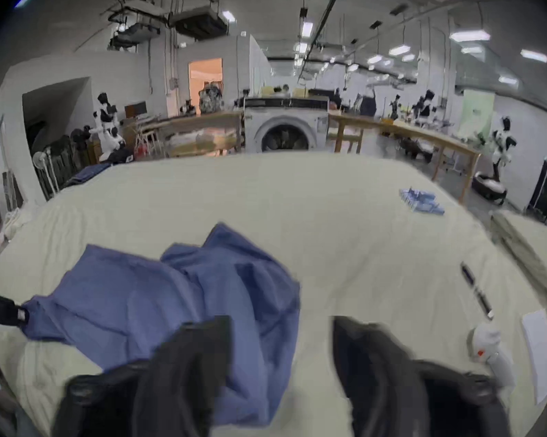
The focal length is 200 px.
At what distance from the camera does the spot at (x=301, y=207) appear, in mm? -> 475
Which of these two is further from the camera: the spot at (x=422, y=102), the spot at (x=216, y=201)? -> spot at (x=422, y=102)
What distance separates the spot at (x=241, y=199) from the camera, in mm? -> 516
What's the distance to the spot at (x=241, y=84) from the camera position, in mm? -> 5151
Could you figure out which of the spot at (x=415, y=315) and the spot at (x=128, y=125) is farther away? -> spot at (x=128, y=125)
